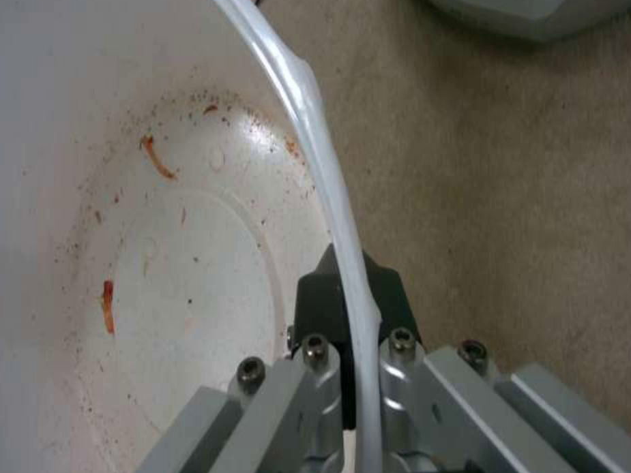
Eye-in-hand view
Prompt: I'd like the distance from the camera to the surface at (519, 335). Answer in a sentence.
Response: Measured from the camera, the surface at (519, 335) is 62.7 centimetres away.

Prompt: Looking at this photo, what's the depth of the surface at (34, 212)? Answer in a sentence.
Response: Relative to the camera, the surface at (34, 212) sits at a depth of 19.1 centimetres.

Prompt: Given the surface at (109, 120) and the surface at (502, 122), return the one closer to the camera. Answer in a sentence.
Response: Of the surface at (109, 120) and the surface at (502, 122), the shallower in depth is the surface at (109, 120).

Prompt: What depth would a depth sensor at the camera report for the surface at (209, 150)? Answer in a sentence.
Response: The surface at (209, 150) lies at roughly 19.7 centimetres from the camera.

Prompt: farther from camera: the surface at (371, 138) or the surface at (111, 129)? Answer in a sentence.
Response: Looking at the surface at (371, 138) and the surface at (111, 129), the one further back is the surface at (371, 138).

Prompt: How far are the surface at (111, 129) and the surface at (519, 335) from each other? Answer in a sentence.
Response: The distance separating the surface at (111, 129) and the surface at (519, 335) is roughly 69.0 centimetres.

